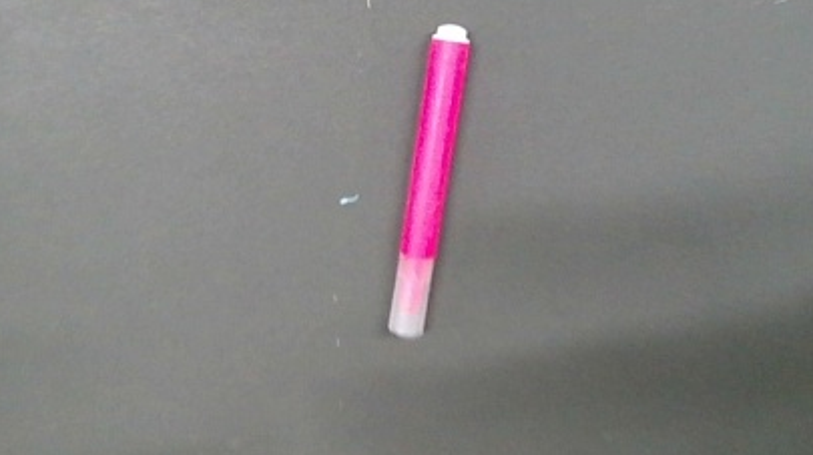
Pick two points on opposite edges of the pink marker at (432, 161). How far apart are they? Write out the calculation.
Real span ≈ 13.8 cm
Edge pixels: (406, 338), (453, 24)
Span in the image = √((453 − 406)² + (338 − 24)²) = 317 px
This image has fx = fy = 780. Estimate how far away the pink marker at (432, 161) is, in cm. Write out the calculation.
Depth = focal length × real span ÷ span in the image = 780 × 13.8 ÷ 317 = 34.0 cm
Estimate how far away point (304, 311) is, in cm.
35.1
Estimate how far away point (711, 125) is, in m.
0.34
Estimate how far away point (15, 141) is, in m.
0.33
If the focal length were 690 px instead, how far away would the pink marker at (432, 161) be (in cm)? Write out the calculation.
Depth = focal length × real span ÷ span in the image = 690 × 13.8 ÷ 317 = 30.0 cm
